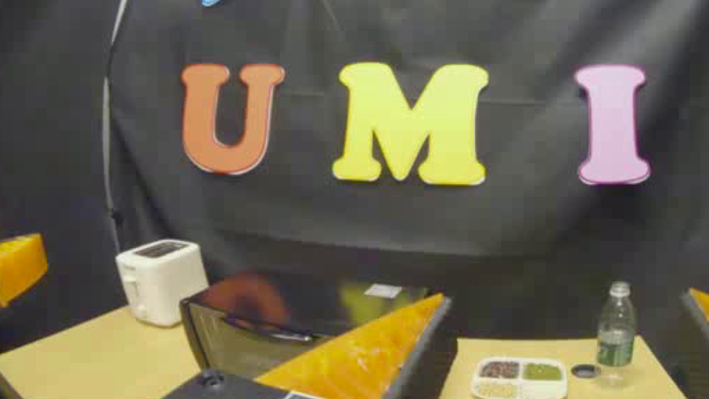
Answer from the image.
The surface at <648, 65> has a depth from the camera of 77.2 cm.
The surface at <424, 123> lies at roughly 97.0 cm from the camera.
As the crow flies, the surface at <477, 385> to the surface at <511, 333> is 31.1 cm.
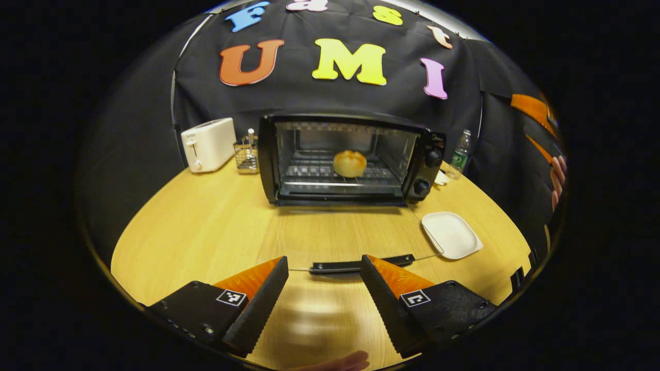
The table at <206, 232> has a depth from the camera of 22.6 cm.
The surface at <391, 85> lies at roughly 55.2 cm from the camera.
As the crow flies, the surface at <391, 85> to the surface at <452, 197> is 58.0 cm.
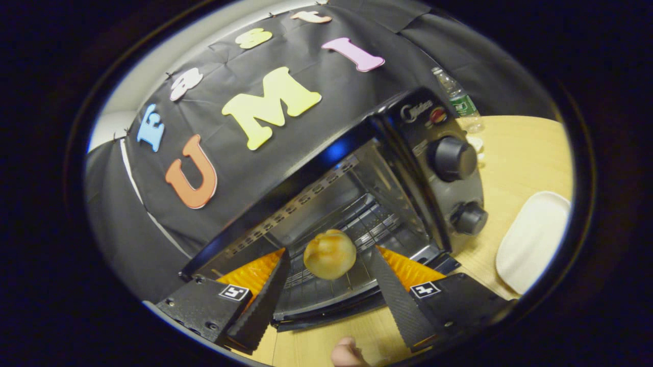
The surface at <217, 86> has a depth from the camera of 46.9 cm.
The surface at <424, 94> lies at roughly 8.8 cm from the camera.
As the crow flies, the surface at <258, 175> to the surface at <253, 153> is 9.7 cm.
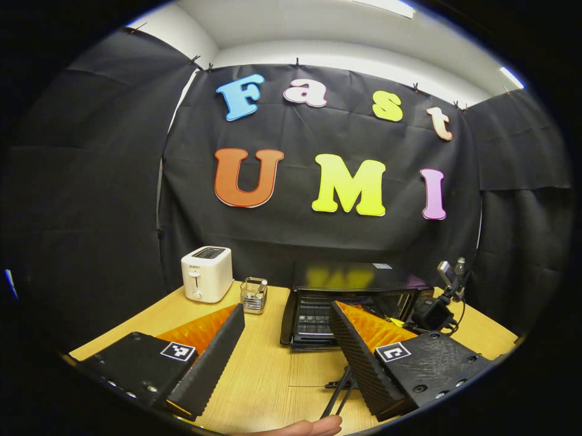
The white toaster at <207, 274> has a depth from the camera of 46.8 cm.
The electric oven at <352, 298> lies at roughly 31.6 cm from the camera.
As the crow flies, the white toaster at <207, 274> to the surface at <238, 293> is 16.8 cm.
